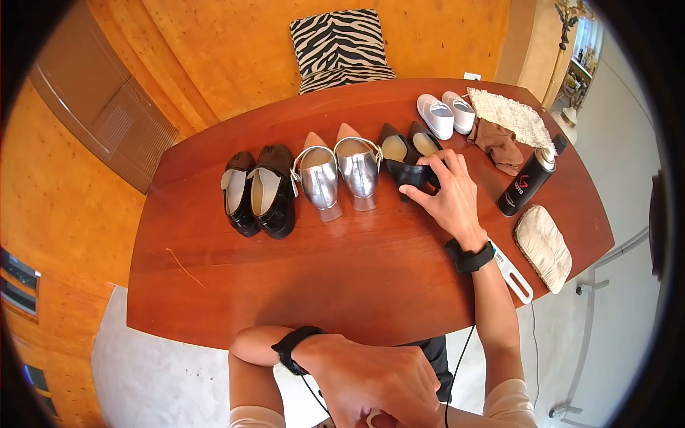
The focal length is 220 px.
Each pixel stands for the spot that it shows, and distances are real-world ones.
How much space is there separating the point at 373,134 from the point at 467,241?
34.9 centimetres

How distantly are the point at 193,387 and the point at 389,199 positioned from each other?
176.4 centimetres

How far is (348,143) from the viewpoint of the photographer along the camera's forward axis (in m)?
0.47

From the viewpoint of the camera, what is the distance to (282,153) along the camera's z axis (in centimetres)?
51.0

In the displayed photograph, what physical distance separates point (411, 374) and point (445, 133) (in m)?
0.52

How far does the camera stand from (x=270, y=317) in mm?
387

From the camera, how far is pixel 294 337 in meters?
0.21

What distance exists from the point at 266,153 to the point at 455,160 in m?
0.42

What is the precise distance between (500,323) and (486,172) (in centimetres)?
35.3

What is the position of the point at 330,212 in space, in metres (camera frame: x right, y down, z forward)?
(0.000, -0.026, 0.440)

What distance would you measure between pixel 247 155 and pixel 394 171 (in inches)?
15.28

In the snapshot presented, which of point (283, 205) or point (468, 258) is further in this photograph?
point (283, 205)

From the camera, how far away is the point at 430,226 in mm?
398

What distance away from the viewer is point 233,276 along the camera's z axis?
431 mm

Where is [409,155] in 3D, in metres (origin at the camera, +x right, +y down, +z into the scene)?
(0.174, -0.153, 0.447)

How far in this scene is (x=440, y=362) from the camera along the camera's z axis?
41.5 cm

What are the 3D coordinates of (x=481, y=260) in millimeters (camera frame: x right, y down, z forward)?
(223, 52, 266)

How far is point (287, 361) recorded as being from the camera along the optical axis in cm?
19.5

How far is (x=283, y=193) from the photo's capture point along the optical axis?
0.44 metres
